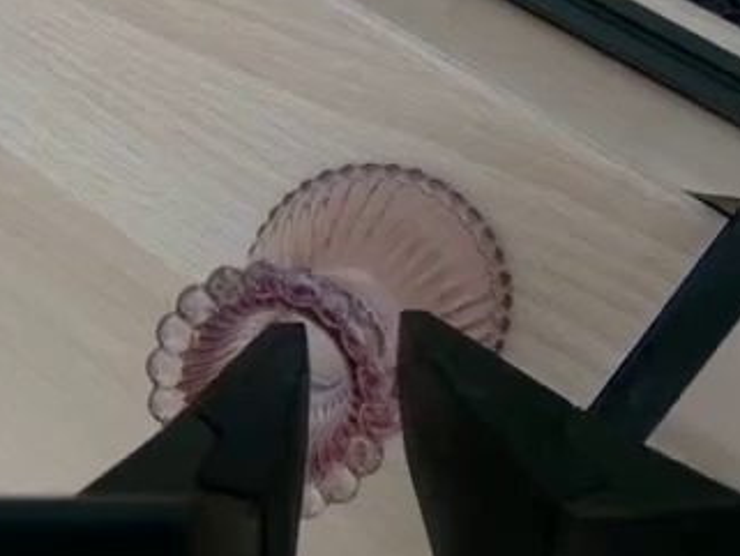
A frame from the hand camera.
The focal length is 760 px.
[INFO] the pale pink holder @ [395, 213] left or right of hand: Right
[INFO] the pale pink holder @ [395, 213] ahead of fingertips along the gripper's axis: 7 centimetres
